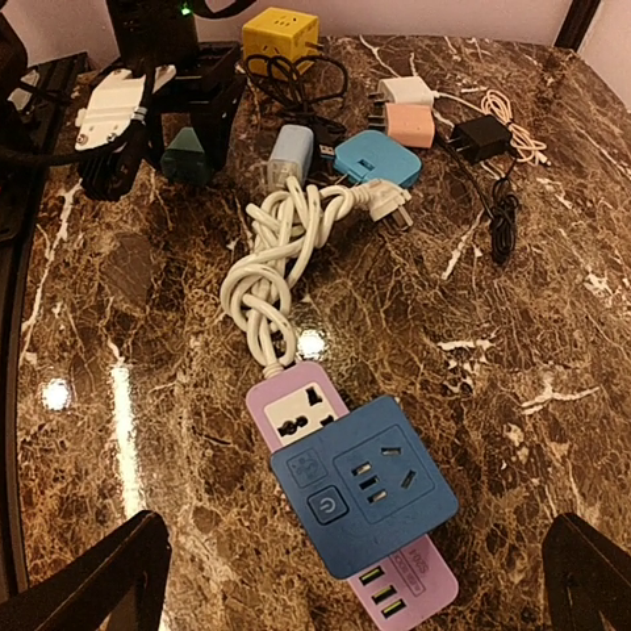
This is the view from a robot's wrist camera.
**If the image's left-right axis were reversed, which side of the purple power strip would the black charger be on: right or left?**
left

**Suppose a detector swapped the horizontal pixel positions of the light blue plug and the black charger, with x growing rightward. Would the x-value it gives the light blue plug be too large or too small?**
too large

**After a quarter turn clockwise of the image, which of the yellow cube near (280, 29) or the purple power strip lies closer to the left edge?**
the purple power strip

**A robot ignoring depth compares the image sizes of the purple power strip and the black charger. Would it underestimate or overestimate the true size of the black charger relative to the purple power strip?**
underestimate

